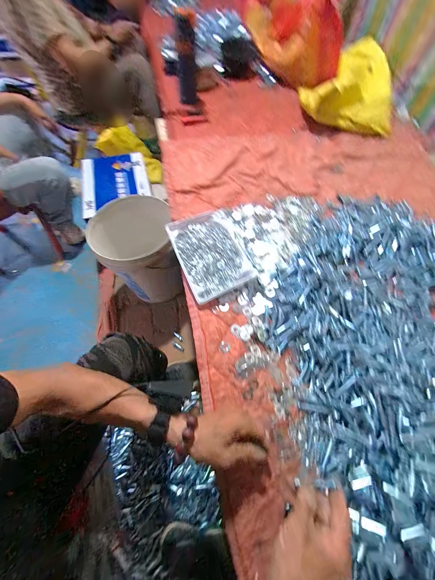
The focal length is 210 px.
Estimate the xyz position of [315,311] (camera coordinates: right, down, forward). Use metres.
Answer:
(0.204, 0.045, 0.441)

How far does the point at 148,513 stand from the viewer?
0.631 meters

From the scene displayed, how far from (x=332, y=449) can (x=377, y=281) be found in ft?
1.238

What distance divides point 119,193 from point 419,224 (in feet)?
3.401

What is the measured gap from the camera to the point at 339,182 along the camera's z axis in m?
0.655

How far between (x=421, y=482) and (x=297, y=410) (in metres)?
0.183

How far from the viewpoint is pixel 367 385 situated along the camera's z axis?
37.6 centimetres

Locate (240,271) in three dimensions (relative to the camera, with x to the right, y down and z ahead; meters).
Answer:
(0.054, -0.045, 0.503)

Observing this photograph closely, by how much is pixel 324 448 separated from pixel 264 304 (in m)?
0.284

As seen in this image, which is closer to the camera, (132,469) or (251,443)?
(251,443)

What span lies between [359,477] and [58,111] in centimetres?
156.1

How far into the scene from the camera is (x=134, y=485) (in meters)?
0.652

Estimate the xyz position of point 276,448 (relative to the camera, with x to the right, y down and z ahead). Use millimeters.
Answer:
(106, 286, 382)

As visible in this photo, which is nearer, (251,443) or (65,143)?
(251,443)

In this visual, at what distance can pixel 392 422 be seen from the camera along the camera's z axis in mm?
353

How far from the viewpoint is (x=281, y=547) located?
10.26 inches

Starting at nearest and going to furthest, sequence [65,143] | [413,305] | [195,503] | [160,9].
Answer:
[413,305]
[195,503]
[160,9]
[65,143]

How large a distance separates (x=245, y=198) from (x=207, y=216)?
0.147m

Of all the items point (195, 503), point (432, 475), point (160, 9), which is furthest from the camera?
point (160, 9)

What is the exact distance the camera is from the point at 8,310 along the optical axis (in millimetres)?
952

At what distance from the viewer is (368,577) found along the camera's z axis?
0.976ft

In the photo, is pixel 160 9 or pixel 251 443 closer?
pixel 251 443

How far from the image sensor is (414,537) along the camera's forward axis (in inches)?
11.37
